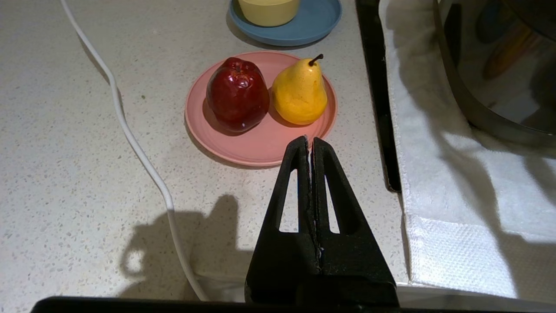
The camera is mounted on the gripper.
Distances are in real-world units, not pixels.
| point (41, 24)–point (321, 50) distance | 0.492 m |
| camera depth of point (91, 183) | 0.336 m |
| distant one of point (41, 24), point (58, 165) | point (41, 24) |
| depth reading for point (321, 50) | 0.464 m |
